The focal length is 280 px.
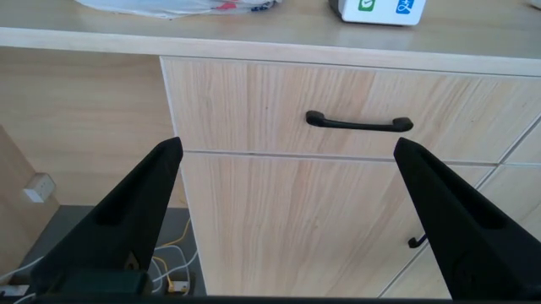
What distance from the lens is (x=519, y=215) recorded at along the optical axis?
0.463 meters

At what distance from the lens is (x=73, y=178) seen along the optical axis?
1140 millimetres

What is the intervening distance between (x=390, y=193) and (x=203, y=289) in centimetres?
88.2

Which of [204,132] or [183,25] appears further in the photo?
[204,132]

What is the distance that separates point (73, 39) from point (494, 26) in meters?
0.475

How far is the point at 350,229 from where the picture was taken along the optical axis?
483mm

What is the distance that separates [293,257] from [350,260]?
4.51 inches

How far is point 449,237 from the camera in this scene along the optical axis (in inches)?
3.65

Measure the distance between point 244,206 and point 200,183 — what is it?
0.261 ft

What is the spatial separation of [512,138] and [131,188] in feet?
1.388

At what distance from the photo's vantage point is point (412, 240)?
0.503m

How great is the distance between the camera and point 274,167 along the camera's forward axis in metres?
0.372

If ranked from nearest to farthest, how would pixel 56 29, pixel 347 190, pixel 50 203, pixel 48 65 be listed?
pixel 56 29 < pixel 347 190 < pixel 48 65 < pixel 50 203

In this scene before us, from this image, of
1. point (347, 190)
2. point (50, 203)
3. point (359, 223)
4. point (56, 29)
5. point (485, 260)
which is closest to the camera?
point (485, 260)

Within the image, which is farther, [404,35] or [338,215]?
[338,215]

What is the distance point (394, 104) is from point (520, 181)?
25.4 cm

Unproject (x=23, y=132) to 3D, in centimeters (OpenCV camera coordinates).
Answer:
(-85.5, -9.1, 96.8)

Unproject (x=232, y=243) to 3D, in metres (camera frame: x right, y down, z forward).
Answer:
(-0.072, 0.156, 0.515)

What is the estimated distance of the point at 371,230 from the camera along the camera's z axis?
48.6 cm

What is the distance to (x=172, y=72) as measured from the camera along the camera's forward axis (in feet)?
0.908

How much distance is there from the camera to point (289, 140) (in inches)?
13.36

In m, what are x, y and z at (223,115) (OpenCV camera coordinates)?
(-0.053, -0.048, 0.313)

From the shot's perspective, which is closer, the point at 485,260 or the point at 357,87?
the point at 485,260
